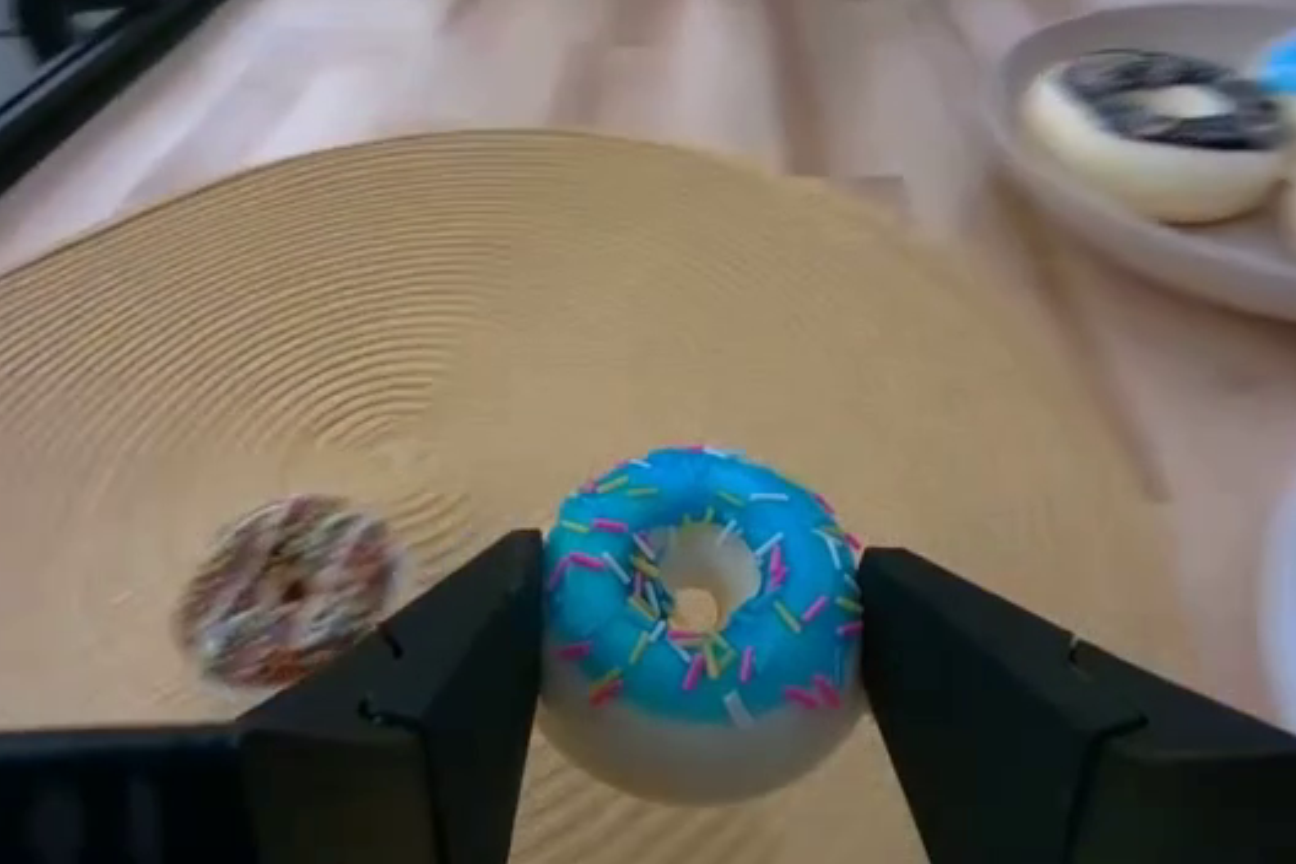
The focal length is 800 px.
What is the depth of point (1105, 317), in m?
0.24
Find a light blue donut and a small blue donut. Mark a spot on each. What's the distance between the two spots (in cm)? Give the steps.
Light blue donut: pixel (784, 646), depth ~ 9.4 cm
Small blue donut: pixel (695, 715), depth ~ 9.1 cm
Gap across the image ~ 1.3 cm
Depth gap = 9.4 - 9.1 = 0.3 cm
Total distance = sqrt(gap across the image**2 + depth gap**2) = sqrt(1.3**2 + 0.3**2) = 1.3 cm
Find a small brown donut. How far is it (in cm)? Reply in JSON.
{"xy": [293, 585], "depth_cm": 16.6}
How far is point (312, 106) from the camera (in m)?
0.37
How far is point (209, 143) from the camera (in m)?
0.35
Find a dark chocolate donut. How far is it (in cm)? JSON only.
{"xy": [1105, 77], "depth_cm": 27.5}
